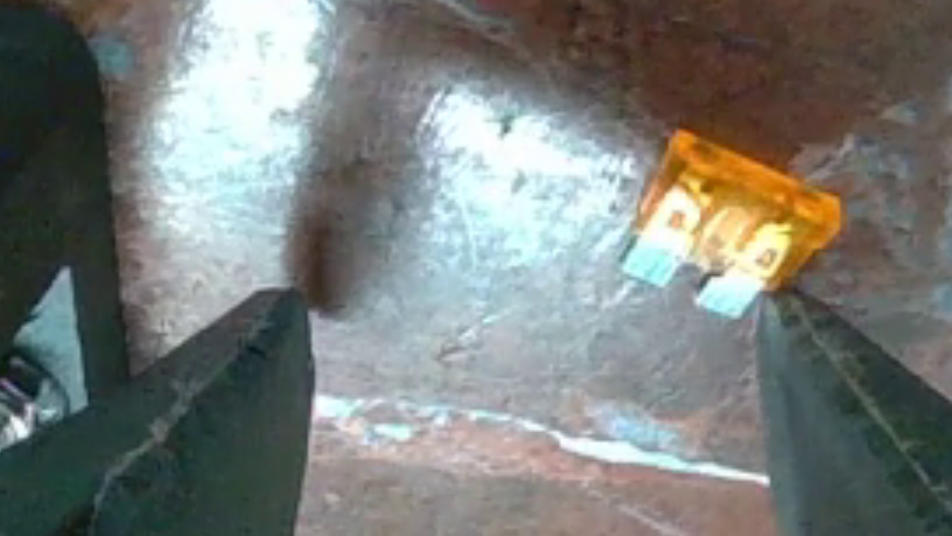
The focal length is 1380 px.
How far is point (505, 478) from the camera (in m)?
0.166
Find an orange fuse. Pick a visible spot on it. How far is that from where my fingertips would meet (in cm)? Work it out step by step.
Where the fingertips would meet: at (488, 314), depth ≈ 14.9 cm
Orange fuse: at (729, 222), depth ≈ 14.0 cm
Forward = object depth - fingertip depth = 14.0 - 14.9 = -0.9 cm
Right of the fingertips ≈ 2.5 cm
Down from the fingertips ≈ -1.0 cm
Distance = √(forward² + right² + down²) = √((-0.9)² + 2.5² + (-1.0)²) = 2.8 cm
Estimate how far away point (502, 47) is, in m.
0.135
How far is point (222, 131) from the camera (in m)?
0.143
